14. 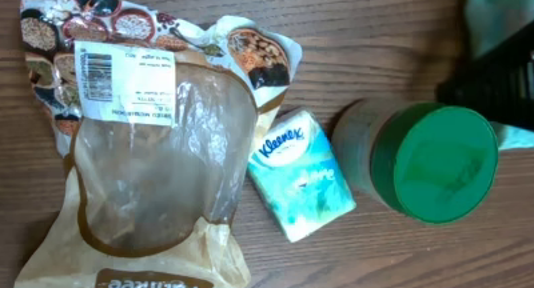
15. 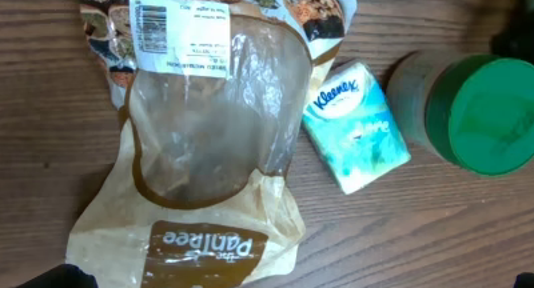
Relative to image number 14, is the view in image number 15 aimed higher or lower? lower
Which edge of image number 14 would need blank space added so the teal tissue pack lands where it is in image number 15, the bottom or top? bottom
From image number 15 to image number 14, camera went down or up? up
